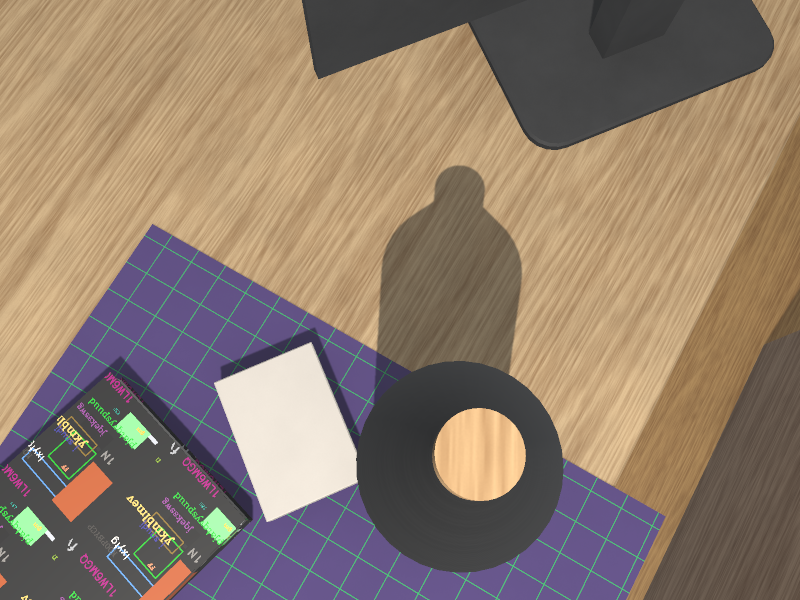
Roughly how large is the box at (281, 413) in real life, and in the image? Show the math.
Actual size ≈ 10.1 cm
Edge pixels: (261, 363), (317, 500)
Size in pixels = √((317 - 261)² + (500 - 363)²) = 148 px
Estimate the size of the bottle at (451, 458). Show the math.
Actual size ≈ 8.6 cm
Edge pixels: (385, 392), (533, 540)
Size in pixels = √((533 - 385)² + (540 - 392)²) = 209 px
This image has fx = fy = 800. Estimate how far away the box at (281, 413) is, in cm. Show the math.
Distance = focal length · actual size / size in pixels = 800 · 10.1 / 148 = 54.6 cm
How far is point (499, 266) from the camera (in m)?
0.60
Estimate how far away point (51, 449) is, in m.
0.54
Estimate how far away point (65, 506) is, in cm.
53.1
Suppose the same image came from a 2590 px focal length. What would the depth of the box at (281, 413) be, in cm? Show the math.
Distance = focal length · actual size / size in pixels = 2590 · 10.1 / 148 = 176.8 cm
